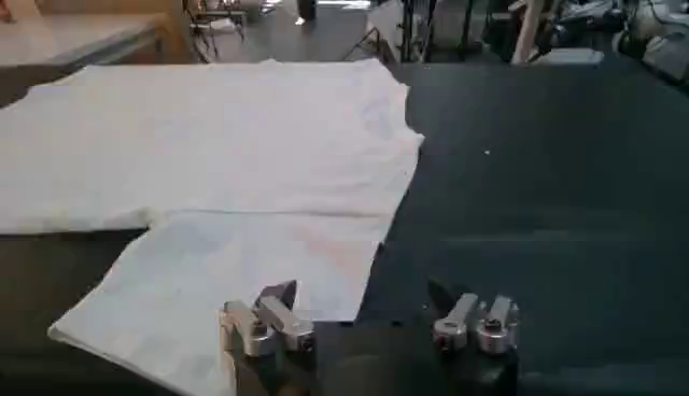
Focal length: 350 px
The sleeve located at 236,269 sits 0.271 meters from the camera.
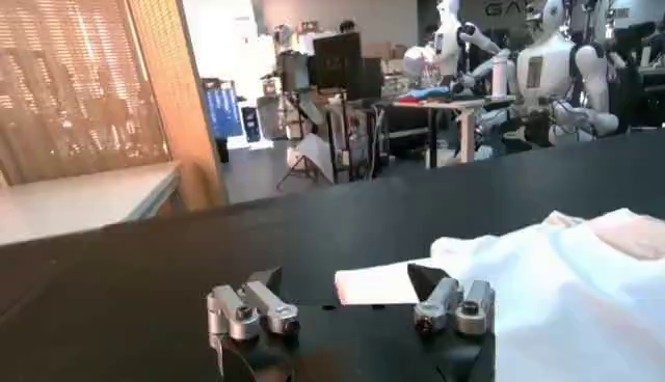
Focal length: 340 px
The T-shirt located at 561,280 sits 0.261 meters from the camera.
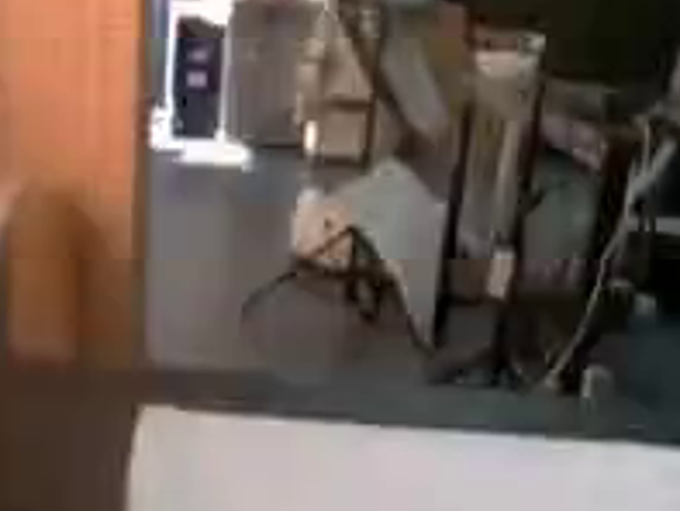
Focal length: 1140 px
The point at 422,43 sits 3.912 meters from the camera.
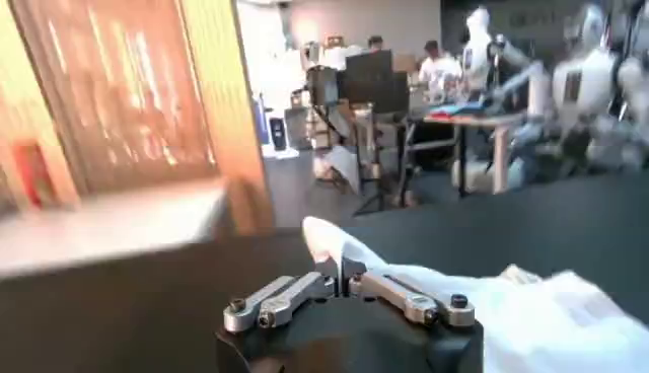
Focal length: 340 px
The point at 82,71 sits 1.190 meters from the camera.
